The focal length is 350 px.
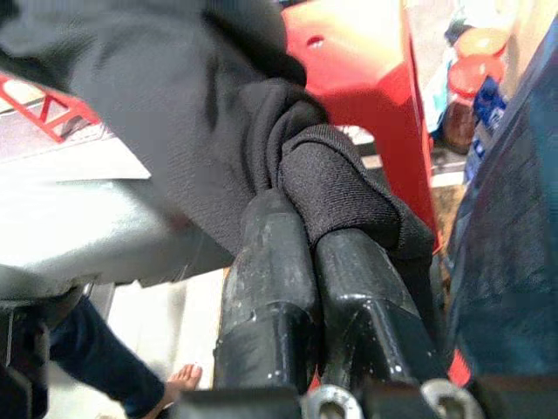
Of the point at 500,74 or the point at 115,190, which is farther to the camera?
the point at 500,74

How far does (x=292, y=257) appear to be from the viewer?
6.4 centimetres

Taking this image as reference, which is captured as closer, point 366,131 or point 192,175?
point 192,175

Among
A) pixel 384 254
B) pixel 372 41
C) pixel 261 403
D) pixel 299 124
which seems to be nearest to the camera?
pixel 261 403

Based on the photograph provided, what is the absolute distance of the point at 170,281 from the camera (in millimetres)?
271

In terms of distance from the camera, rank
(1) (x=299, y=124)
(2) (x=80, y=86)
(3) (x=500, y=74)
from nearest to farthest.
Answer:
(1) (x=299, y=124), (2) (x=80, y=86), (3) (x=500, y=74)

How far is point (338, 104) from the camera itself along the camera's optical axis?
0.452m

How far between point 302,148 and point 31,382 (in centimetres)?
25.2

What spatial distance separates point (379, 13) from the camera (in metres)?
0.498

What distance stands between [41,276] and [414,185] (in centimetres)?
48.6

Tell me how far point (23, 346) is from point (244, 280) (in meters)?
0.249

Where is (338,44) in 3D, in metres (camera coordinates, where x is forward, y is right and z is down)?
(0.492, 0.082, -0.223)

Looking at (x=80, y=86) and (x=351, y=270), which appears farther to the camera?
(x=80, y=86)

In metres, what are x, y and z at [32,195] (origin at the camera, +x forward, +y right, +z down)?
(0.222, -0.157, -0.005)

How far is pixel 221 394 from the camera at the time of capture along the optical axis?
0.049m

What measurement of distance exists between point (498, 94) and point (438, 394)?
2.942 ft

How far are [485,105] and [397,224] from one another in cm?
86.7

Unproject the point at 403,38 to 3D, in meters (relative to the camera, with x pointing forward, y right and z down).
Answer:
(0.449, 0.158, -0.212)

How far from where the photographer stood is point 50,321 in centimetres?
26.0

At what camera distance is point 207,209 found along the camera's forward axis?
0.120 meters

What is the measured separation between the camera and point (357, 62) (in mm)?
456

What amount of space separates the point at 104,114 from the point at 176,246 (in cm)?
10.9

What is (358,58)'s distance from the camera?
46.1 cm
